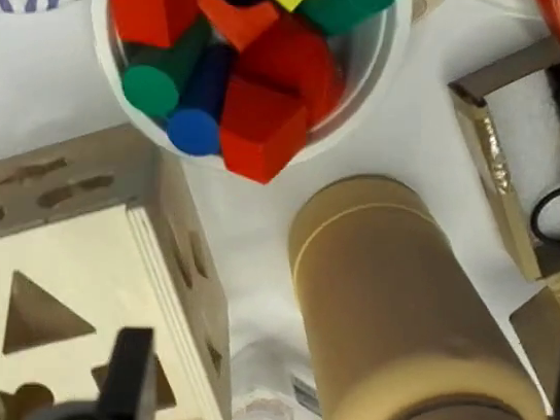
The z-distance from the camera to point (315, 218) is 17.9 inches.
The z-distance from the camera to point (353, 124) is 15.9 inches.
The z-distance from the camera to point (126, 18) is 14.5 inches.
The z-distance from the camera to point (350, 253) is 15.7 inches.
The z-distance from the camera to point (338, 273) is 15.3 inches.
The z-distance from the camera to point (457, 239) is 19.7 inches.
